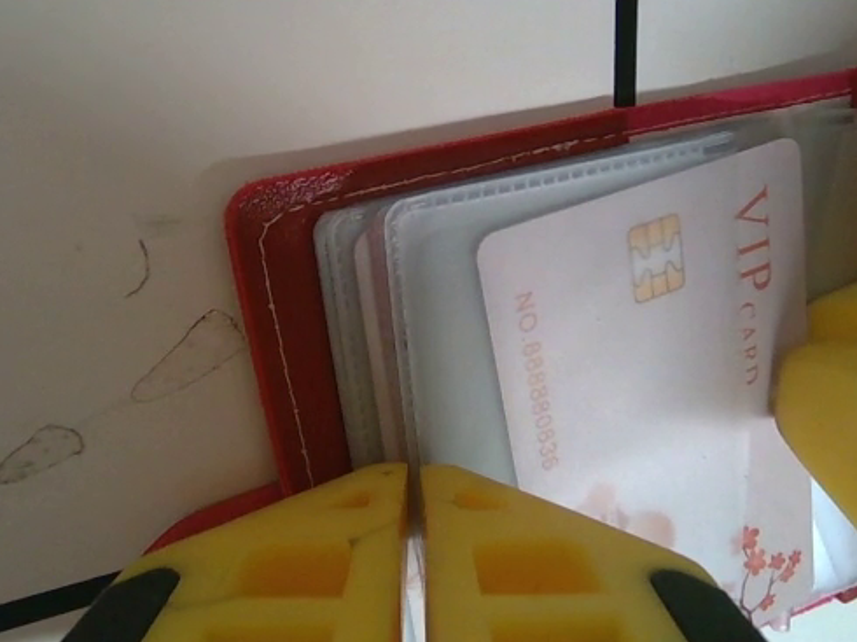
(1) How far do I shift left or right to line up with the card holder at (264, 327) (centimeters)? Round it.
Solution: 2 centimeters to the left
